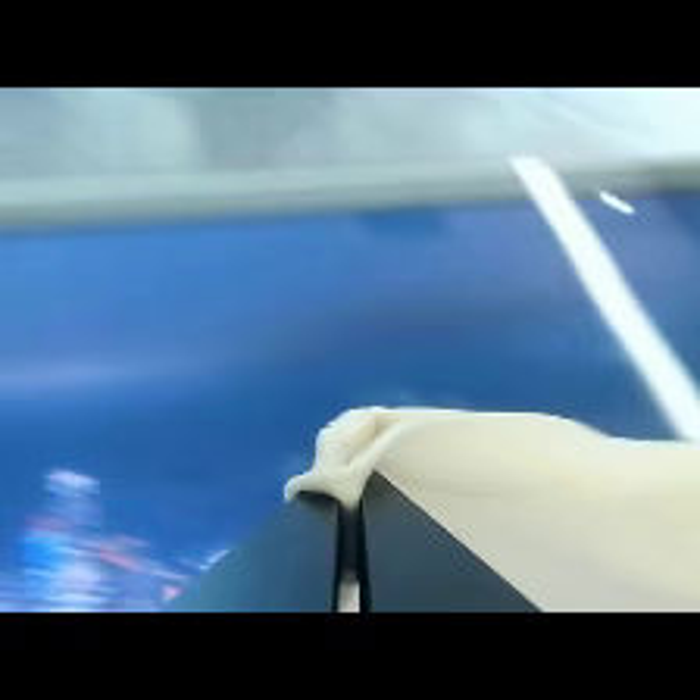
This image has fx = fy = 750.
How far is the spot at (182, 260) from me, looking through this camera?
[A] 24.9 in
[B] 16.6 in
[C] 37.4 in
C
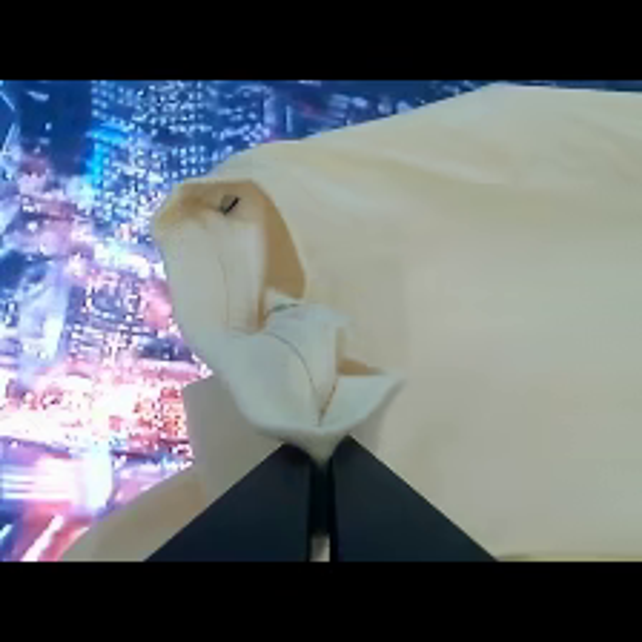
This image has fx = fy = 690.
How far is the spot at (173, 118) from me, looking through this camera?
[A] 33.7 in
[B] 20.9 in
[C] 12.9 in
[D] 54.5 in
C
